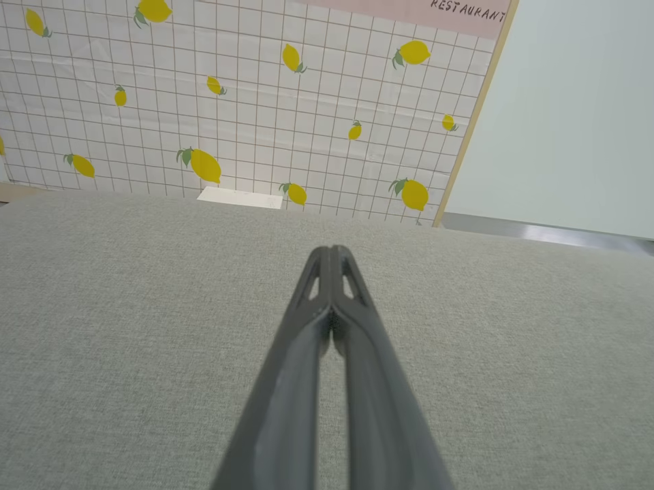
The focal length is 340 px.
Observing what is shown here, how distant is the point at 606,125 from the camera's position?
1011 mm

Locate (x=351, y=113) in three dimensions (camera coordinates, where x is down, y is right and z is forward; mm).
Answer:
(-329, 58, 818)

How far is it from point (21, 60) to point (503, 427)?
3.695 ft

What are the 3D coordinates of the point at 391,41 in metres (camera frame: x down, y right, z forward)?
(-0.463, 0.144, 0.732)

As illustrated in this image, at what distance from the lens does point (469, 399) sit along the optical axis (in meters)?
0.229

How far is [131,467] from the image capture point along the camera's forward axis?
0.548ft

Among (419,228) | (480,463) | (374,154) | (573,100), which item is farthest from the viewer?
(573,100)

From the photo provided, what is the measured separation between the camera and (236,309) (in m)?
0.264

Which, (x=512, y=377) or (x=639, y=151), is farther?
(x=639, y=151)

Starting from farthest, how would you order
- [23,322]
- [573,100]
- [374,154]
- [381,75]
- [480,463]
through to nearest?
[573,100] > [374,154] > [381,75] > [23,322] > [480,463]

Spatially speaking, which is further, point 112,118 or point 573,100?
point 573,100

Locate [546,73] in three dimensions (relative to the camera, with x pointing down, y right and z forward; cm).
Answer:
(-49.0, 62.1, 92.4)

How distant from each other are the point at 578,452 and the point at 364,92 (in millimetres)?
771

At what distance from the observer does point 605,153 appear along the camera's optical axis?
1.063 metres

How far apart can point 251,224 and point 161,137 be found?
62.5 cm

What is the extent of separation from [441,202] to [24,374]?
94.1cm

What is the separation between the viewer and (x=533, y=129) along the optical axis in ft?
3.331

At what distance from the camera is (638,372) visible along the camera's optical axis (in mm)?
274

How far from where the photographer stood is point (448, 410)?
0.220 meters

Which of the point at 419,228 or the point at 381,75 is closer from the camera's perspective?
the point at 419,228

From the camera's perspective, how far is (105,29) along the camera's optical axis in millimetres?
692

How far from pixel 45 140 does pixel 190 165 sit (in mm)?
388

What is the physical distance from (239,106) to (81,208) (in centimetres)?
53.0
